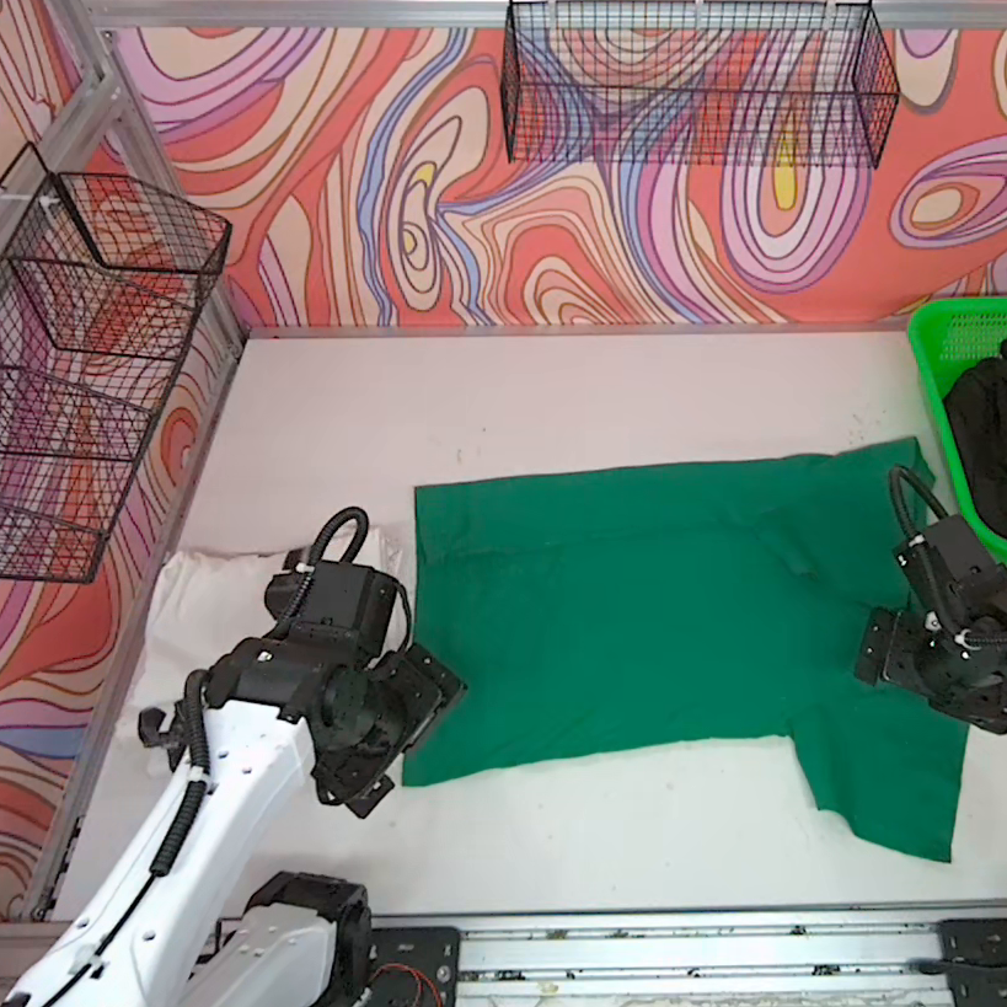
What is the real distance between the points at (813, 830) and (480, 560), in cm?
44.0
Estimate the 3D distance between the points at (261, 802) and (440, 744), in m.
0.38
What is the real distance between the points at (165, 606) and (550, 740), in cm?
41.0
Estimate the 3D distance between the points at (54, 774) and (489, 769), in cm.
43.0
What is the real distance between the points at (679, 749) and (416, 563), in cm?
35.1
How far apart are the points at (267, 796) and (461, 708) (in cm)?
39.0
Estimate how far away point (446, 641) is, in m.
0.94
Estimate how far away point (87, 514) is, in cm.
74.2
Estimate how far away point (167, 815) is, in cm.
48.1
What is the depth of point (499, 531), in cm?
102.7
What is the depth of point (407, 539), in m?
1.03
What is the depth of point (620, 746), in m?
0.87
